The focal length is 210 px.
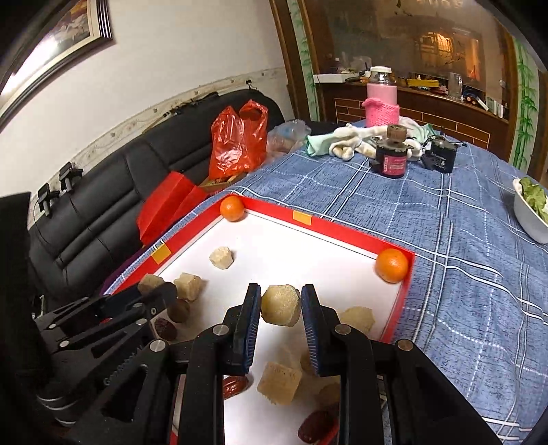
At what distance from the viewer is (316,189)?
0.319 m

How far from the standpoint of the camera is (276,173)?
0.368 meters

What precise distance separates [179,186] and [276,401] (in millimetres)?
767

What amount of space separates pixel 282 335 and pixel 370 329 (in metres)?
0.077

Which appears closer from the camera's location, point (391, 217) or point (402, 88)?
point (391, 217)

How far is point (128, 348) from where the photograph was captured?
0.067 m

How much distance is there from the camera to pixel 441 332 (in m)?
0.132

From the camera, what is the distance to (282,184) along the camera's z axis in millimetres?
339

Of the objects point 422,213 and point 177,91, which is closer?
point 422,213

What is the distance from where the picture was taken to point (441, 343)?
0.127m

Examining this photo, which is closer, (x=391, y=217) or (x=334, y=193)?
(x=391, y=217)

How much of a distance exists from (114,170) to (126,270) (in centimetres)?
83.6

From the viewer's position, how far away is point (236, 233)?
0.276 m

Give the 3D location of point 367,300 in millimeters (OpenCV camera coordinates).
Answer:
(82, 60, 178)

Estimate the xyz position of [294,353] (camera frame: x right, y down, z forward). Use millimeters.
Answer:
(12, 97, 154)

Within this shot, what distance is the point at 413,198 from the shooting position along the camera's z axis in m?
0.265

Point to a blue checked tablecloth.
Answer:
(462, 240)

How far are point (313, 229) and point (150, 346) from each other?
0.208m
